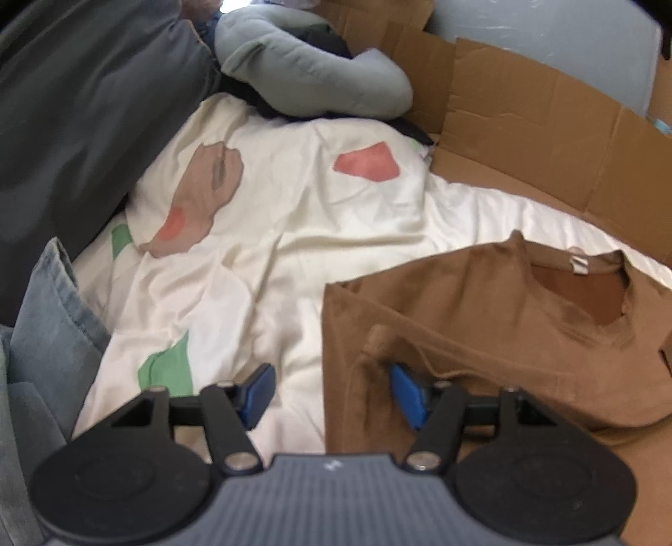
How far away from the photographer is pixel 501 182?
1.478 feet

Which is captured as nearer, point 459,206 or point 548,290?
point 548,290

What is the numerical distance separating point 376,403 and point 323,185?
195 mm

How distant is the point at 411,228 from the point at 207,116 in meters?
0.28

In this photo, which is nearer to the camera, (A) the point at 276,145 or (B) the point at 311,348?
(B) the point at 311,348

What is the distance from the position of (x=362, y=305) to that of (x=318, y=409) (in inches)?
2.83

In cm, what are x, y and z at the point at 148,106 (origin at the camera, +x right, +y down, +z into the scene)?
(-19.8, -20.1, 24.5)

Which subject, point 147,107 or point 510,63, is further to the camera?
point 510,63

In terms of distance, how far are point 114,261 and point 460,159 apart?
1.804 feet

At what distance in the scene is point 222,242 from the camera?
0.26 m

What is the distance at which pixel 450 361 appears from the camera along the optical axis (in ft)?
0.62

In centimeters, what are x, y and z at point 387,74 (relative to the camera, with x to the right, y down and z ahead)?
(7.3, -29.0, 33.2)

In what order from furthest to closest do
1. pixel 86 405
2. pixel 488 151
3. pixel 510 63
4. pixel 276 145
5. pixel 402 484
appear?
pixel 488 151, pixel 510 63, pixel 276 145, pixel 86 405, pixel 402 484

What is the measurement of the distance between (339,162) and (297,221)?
84 mm

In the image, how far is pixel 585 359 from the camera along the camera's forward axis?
0.627 ft

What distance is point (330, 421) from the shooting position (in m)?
0.16

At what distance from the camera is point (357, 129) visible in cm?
31.4

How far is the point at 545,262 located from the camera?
0.26 m

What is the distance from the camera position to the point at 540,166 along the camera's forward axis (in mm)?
426

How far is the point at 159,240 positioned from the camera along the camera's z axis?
0.889 ft

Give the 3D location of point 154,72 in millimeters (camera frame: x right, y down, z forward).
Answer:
(-197, -245, 235)

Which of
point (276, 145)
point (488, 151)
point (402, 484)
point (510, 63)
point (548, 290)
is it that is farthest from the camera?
point (488, 151)

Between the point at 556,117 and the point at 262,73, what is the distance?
45.8cm
